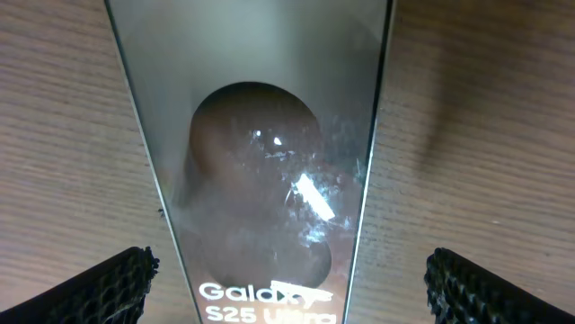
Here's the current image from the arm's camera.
* **the surface at (x=436, y=177) depth from viewpoint:** 0.11 meters
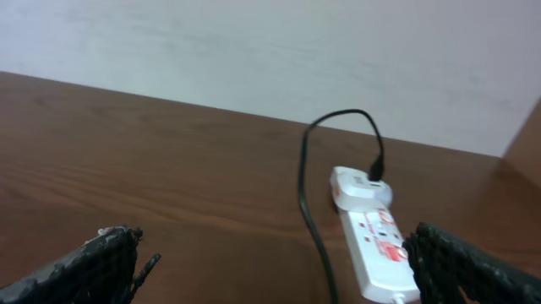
* **the surface at (x=352, y=154) depth from viewpoint:** 0.53 meters
